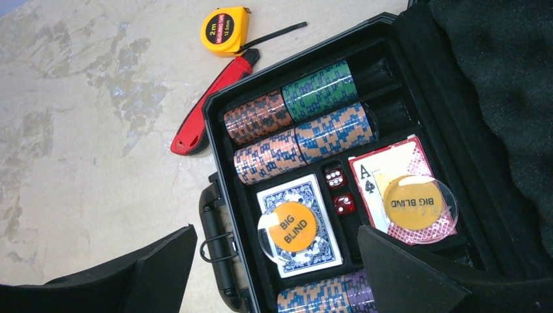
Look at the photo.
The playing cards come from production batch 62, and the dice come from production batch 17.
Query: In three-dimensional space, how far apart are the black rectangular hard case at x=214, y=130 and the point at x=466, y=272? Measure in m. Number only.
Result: 0.262
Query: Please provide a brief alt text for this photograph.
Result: An open case holds poker chips, playing cards and dice, with tools lying beside it.
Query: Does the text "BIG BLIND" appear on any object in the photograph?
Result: Yes, the text "BIG BLIND" appears on round discs in the photograph.
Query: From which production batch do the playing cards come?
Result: The playing cards come from production batch 62.
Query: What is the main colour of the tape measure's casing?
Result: Yellow
